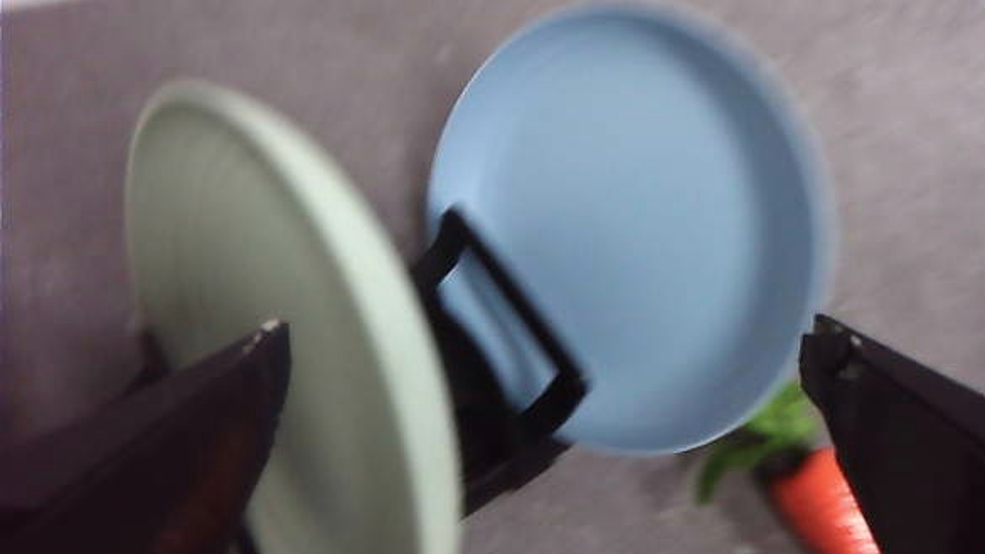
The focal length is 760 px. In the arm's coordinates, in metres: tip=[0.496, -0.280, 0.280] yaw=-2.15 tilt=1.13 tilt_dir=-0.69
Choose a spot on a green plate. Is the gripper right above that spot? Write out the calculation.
Green plate: pixel (253, 273)
Spot straight below the gripper: (465, 552)
Offset right in the picture ~ -0.075 m
Offset up in the picture ~ 0.080 m
Picture right, in the arm's axes = (cos(yaw), sin(yaw)) = (cos(-2.15), sin(-2.15)) = (-0.547, -0.837)
Picture up, in the arm's axes = (-sin(yaw), cos(yaw)) = (0.837, -0.547)
Move = offset right * picture right + offset up * picture up = -0.075 * (-0.547, -0.837) + 0.080 * (0.837, -0.547) = (0.108, 0.019) m
New position = tip + move = (0.496, -0.280) + (0.108, 0.019) = (0.604, -0.261) m
Length of the move = sqrt(0.108**2 + 0.019**2) = 0.110 m
Lined up (within 0.02 m)? 0.110 >= 0.02, so no
